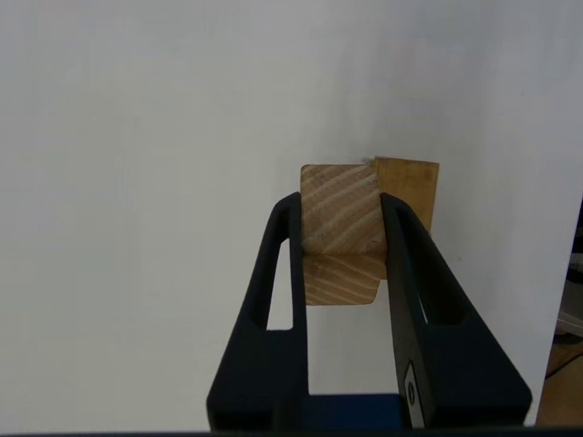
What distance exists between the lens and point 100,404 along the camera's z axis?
0.27m

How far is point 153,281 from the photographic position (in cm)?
24.7

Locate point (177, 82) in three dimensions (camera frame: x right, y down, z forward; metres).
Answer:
(-0.064, -0.077, 0.225)

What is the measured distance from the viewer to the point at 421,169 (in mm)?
198

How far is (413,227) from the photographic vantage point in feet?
0.35

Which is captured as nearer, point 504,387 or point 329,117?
point 504,387

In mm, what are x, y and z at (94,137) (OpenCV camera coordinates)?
(-114, -47, 235)

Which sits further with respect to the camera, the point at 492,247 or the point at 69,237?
the point at 69,237

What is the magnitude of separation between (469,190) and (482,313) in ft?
0.25

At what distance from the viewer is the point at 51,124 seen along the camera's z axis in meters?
0.23

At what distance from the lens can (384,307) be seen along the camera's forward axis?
237 mm

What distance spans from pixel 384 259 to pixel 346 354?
0.505 feet

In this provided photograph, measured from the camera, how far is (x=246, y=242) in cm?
23.7

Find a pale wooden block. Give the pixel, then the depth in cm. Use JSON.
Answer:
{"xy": [340, 224], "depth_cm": 11.2}

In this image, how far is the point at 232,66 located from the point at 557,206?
0.20 m

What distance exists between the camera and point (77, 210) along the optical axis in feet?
0.80

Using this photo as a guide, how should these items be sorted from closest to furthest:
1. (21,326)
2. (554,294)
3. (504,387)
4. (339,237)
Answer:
(504,387) < (339,237) < (554,294) < (21,326)

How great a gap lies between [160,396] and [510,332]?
8.98 inches
